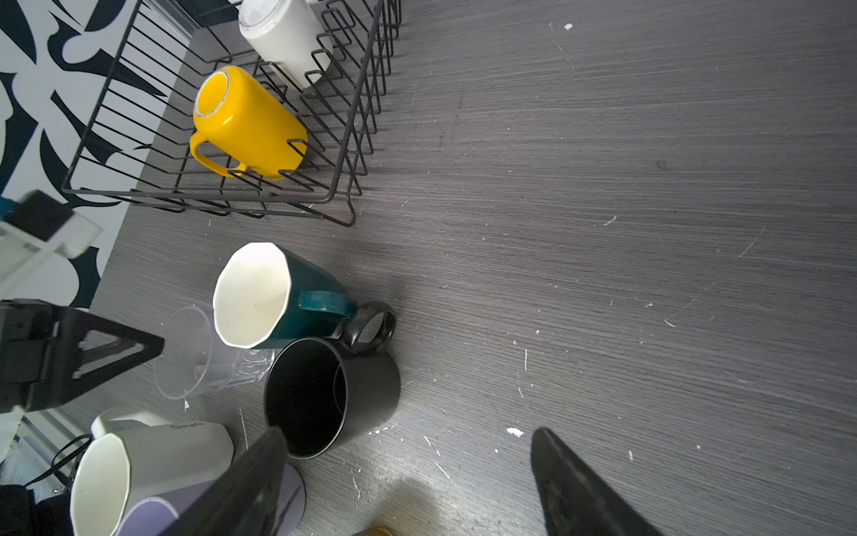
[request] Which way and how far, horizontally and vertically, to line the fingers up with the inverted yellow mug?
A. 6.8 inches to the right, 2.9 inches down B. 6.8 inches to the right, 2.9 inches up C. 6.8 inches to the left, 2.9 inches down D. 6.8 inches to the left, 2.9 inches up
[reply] D. 6.8 inches to the left, 2.9 inches up
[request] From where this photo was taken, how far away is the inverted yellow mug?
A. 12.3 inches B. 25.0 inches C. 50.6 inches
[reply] A. 12.3 inches
